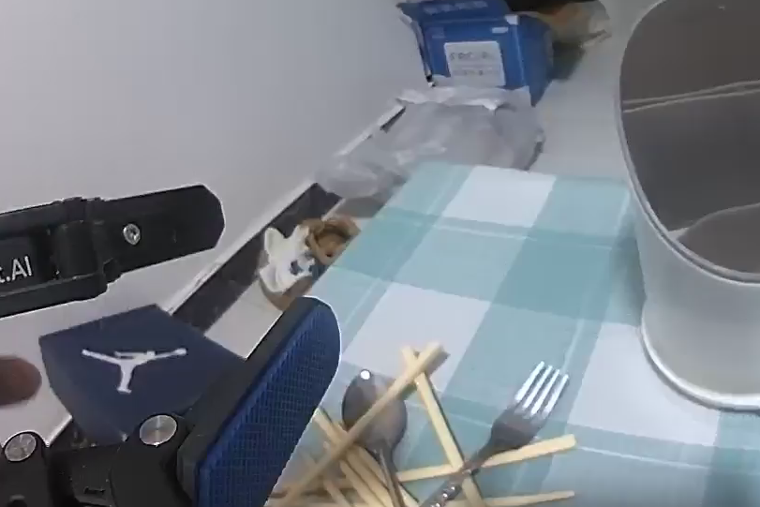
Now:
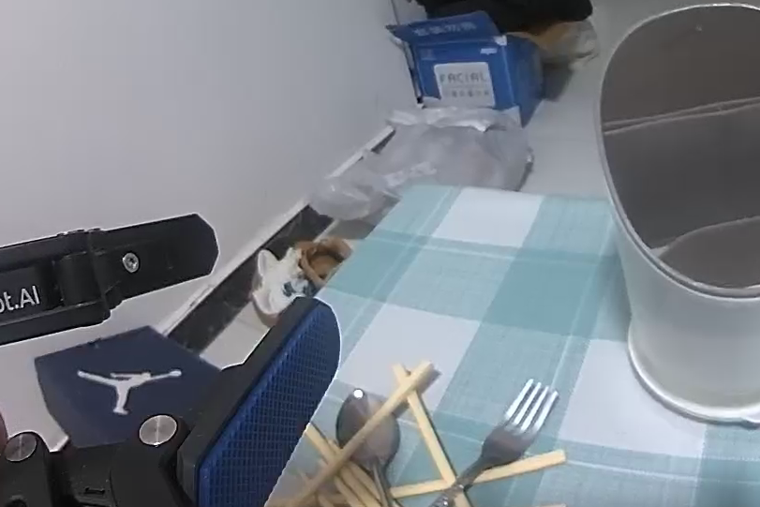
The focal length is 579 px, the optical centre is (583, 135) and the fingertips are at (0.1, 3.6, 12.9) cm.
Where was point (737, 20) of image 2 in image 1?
out of view
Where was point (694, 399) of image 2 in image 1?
[708, 385]
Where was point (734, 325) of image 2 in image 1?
[749, 310]
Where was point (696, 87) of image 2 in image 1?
[718, 67]
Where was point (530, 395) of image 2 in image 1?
[541, 378]
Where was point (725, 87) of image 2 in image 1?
[747, 67]
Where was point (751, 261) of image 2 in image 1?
out of view
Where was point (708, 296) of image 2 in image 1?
[726, 280]
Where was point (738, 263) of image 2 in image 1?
[757, 247]
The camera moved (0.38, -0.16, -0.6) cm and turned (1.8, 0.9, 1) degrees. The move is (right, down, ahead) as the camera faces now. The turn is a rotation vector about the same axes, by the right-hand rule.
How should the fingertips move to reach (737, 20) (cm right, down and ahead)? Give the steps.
Same point in image 1: out of view, so can't triangulate
Depth by eye ≈ 26.1 cm
Right of the camera ≈ 7.2 cm
Down from the camera ≈ -5.4 cm
From the fingertips = (right, down, depth) - fingertips = (7.2, -5.4, 26.1) - (0.1, 3.6, 12.9) = (7.1, -9.0, 13.2) cm
Between the fingers? no
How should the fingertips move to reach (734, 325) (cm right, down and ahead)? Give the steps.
Same point in image 1: (749, 310)
Lens distortion: too large to triangulate
Depth by eye ≈ 21.4 cm
Right of the camera ≈ 5.9 cm
Down from the camera ≈ 7.5 cm
From the fingertips = (right, down, depth) - fingertips = (5.9, 7.5, 21.4) - (0.1, 3.6, 12.9) = (5.8, 3.9, 8.5) cm
Between the fingers? no
